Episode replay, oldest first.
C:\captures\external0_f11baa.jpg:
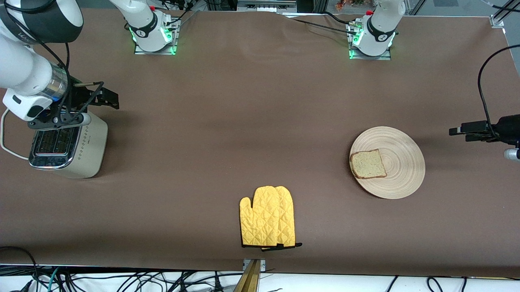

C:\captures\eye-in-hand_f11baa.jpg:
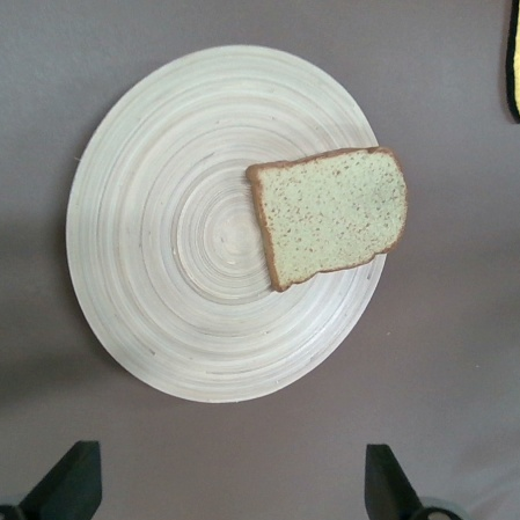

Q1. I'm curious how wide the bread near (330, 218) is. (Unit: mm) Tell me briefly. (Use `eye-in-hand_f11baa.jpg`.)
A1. About 143mm.

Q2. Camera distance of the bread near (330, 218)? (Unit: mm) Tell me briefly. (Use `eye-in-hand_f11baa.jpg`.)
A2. I'd say 411mm.

